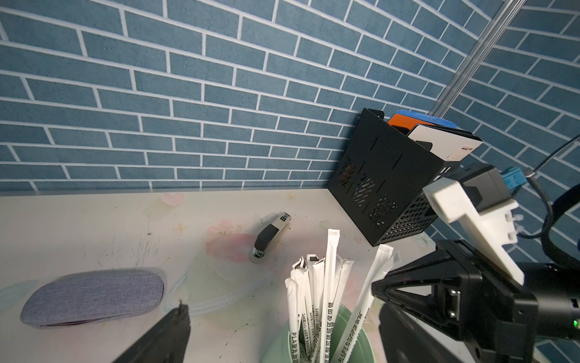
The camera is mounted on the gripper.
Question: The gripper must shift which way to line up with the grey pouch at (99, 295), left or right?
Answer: For the grey pouch at (99, 295), it's left.

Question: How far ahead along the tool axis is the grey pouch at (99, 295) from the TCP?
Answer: 5.6 inches ahead.

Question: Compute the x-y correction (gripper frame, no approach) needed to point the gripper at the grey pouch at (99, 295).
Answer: The gripper should go 10.7 inches left and 6.7 inches down.

